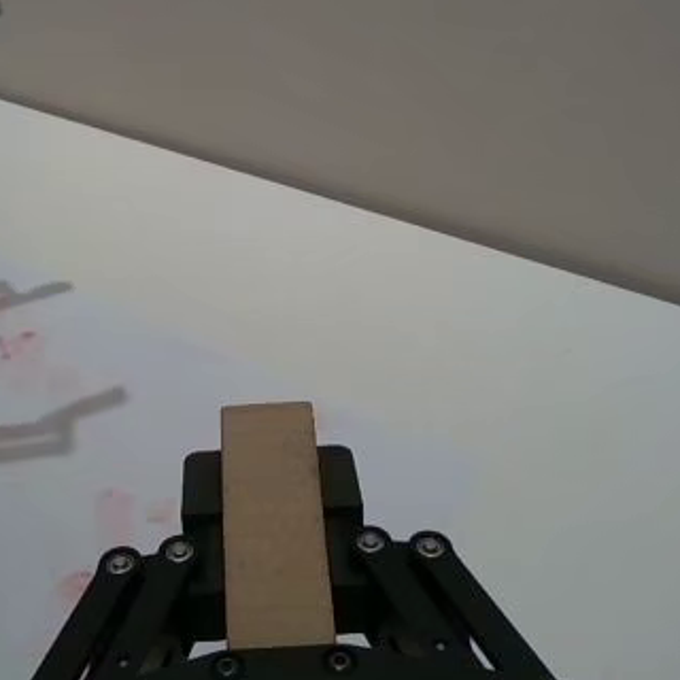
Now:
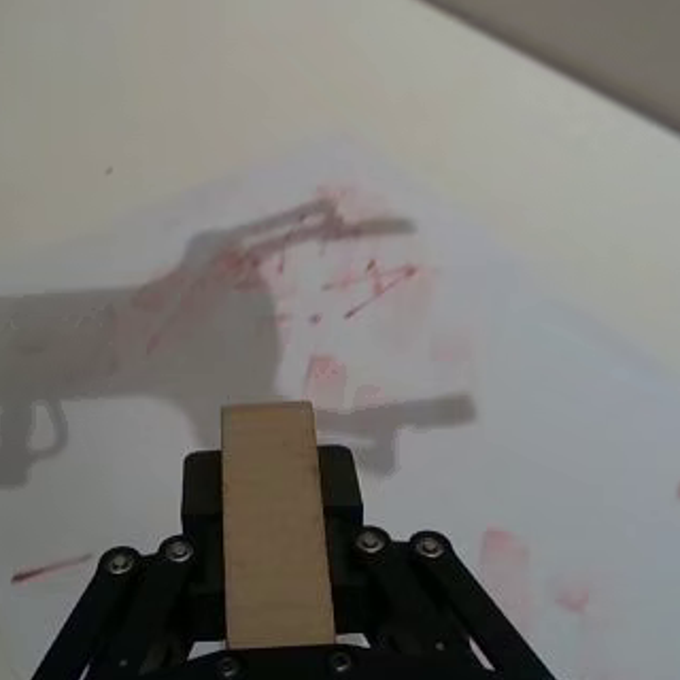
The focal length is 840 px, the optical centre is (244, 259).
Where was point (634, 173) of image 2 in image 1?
[224, 200]
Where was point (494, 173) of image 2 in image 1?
[126, 224]
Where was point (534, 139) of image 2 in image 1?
[153, 193]
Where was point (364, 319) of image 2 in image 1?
[43, 349]
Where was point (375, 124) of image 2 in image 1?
[33, 210]
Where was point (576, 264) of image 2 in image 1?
[191, 271]
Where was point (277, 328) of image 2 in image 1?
out of view
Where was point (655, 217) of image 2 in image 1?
[241, 227]
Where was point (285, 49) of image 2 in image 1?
out of view
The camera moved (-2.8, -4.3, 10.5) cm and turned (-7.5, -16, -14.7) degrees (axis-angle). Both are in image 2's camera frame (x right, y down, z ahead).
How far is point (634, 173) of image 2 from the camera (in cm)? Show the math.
In image 1: (224, 200)
Lens distortion: small
Corrected for the turn = (224, 200) rotated by (7.5, 16, 14.7) degrees = (494, 112)
Parallax in x = 494 − 634 = -140 px
Pixels from centre = 494 − 244 = 250 px
Depth = (focal length × move right − pixels from centre × move ahead) / parallax = (840 × (-2.8) − 250 × 10.5) / (-140) = (-2352 − 2625) / (-140) = -4977 / (-140) = 35.5 cm
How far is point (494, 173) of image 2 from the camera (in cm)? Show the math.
In image 1: (126, 224)
Lens distortion: small
Corrected for the turn = (126, 224) rotated by (7.5, 16, 14.7) degrees = (387, 114)
Parallax in x = 387 − 494 = -107 px
Pixels from centre = 387 − 244 = 143 px
Depth = (focal length × move right − pixels from centre × move ahead) / parallax = (840 × (-2.8) − 143 × 10.5) / (-107) = (-2352 − 1501.5) / (-107) = -3853.5 / (-107) = 36.0 cm
